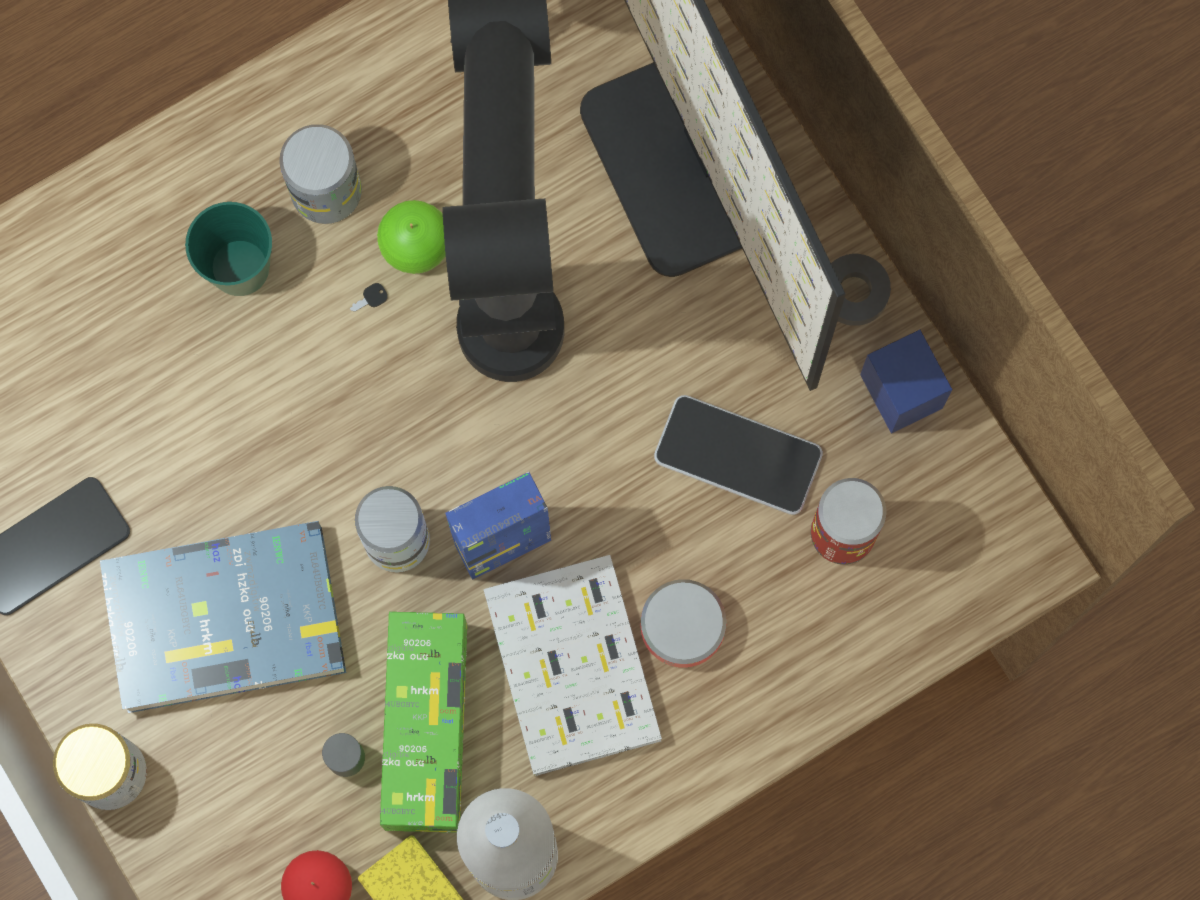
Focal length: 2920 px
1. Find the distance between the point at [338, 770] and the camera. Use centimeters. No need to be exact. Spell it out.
two hundred eighty-five centimetres
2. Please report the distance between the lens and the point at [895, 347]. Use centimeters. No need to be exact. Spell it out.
two hundred ninety centimetres
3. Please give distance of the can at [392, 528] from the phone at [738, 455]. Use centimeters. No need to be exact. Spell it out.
thirty-seven centimetres
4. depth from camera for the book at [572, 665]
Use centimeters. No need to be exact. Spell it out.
two hundred ninety centimetres
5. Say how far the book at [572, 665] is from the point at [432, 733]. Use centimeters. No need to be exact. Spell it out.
sixteen centimetres
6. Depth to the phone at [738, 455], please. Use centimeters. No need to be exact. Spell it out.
two hundred ninety-five centimetres
